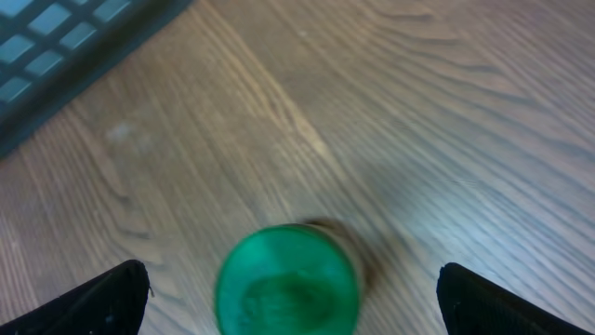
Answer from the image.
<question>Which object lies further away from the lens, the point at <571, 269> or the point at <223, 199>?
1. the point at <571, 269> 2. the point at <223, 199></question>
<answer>2</answer>
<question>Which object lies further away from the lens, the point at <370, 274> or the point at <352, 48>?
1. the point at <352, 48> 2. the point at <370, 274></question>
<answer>1</answer>
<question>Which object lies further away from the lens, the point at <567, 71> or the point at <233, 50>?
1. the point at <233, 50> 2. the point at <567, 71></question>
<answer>1</answer>
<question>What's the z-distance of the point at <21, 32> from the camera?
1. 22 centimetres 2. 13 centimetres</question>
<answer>1</answer>
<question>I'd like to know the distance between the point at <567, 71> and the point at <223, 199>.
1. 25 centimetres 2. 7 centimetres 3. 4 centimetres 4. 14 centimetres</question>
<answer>1</answer>
